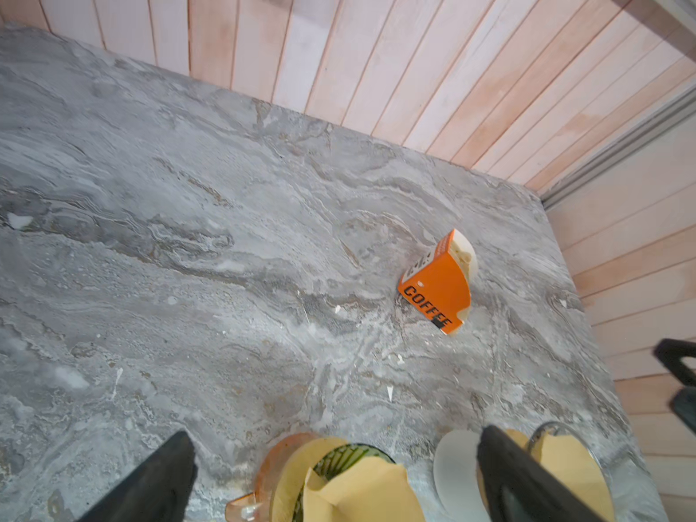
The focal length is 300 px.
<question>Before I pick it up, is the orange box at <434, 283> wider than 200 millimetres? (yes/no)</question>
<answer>no</answer>
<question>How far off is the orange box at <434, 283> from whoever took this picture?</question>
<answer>Maybe 448 millimetres.</answer>
